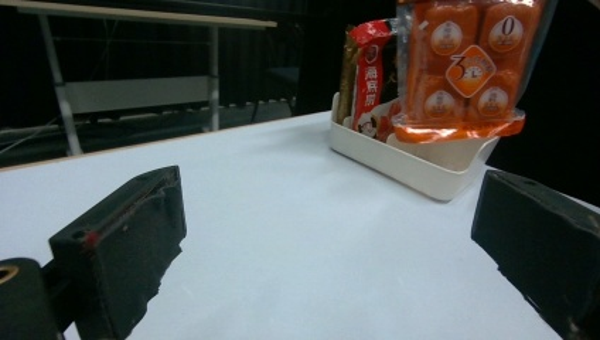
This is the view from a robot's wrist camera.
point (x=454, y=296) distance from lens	27.8 centimeters
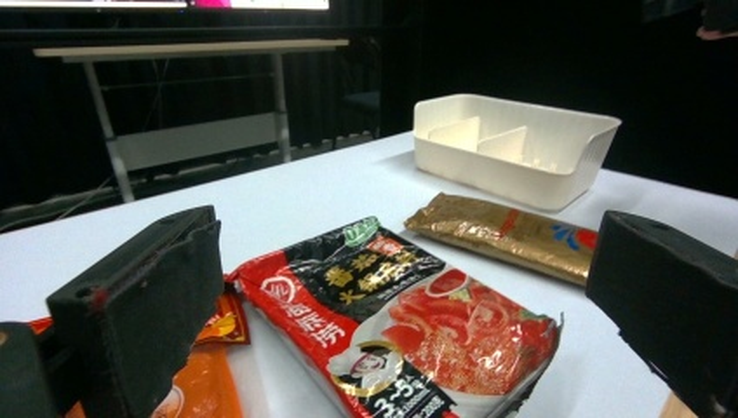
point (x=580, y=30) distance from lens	91.1 centimeters
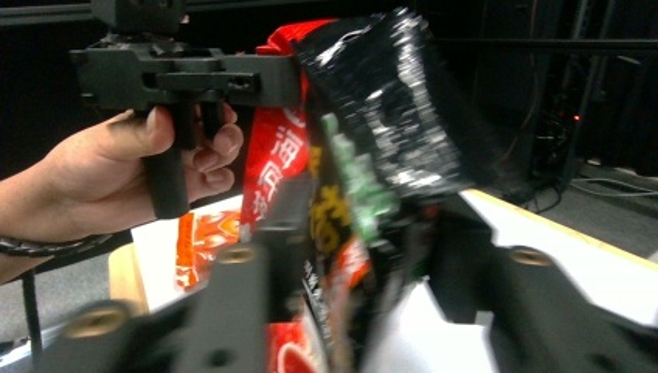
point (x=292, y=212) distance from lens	8.2 centimeters
